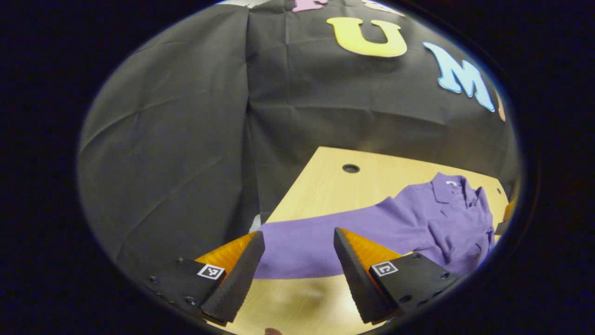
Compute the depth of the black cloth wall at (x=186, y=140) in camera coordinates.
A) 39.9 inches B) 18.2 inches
B)
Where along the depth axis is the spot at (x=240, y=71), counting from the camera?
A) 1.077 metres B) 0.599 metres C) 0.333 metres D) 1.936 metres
B)
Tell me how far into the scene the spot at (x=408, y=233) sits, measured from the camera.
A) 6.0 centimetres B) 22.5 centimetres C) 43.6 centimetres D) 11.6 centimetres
B)
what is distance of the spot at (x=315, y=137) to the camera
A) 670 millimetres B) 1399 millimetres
A)
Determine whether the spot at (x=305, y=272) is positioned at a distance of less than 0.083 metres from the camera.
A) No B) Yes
A)
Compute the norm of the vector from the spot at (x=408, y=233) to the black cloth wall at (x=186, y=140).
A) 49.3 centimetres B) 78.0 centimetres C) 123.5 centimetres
B)
